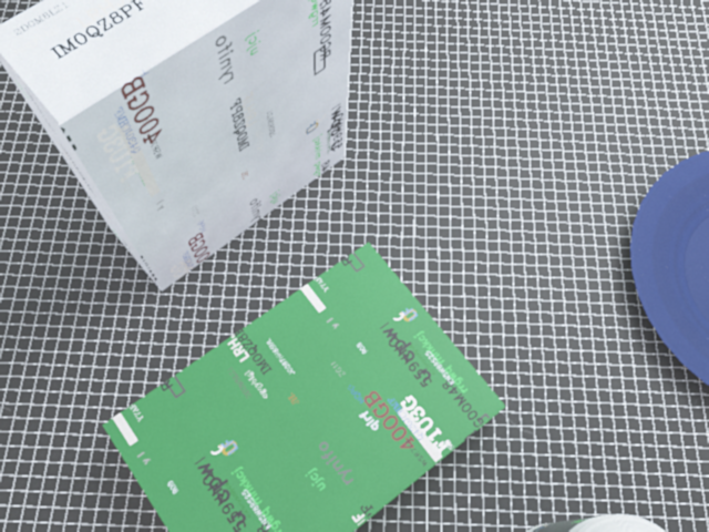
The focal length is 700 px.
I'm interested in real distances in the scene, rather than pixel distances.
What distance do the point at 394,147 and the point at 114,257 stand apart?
22.2 centimetres

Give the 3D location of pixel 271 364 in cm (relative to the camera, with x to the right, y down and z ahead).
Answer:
(-5.1, 6.1, 43.5)

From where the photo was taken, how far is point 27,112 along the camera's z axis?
53.7 centimetres

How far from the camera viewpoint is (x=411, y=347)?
0.442 m

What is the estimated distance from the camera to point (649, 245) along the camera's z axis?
0.499 meters

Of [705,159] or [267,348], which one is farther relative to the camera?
[705,159]

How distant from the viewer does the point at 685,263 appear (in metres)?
0.505

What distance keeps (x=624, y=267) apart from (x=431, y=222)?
0.143m

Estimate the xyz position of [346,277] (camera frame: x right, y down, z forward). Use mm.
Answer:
(-5, 8, 459)

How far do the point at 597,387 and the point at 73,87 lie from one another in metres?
0.368

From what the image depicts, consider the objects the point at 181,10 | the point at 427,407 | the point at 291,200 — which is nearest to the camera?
the point at 181,10

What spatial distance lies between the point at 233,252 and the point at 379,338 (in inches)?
5.09

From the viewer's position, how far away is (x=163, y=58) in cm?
31.2

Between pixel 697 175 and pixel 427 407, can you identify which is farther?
pixel 697 175

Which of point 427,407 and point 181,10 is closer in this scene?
point 181,10

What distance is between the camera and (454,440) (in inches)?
16.58

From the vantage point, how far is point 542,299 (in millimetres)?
494

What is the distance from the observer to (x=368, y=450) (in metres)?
0.417

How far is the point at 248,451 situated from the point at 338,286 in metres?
0.117

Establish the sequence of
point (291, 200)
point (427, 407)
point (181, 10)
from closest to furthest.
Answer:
point (181, 10), point (427, 407), point (291, 200)

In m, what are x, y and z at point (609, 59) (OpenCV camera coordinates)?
(0.211, -0.171, 0.578)

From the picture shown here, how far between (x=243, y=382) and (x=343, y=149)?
0.631 feet

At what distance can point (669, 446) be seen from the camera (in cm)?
45.9
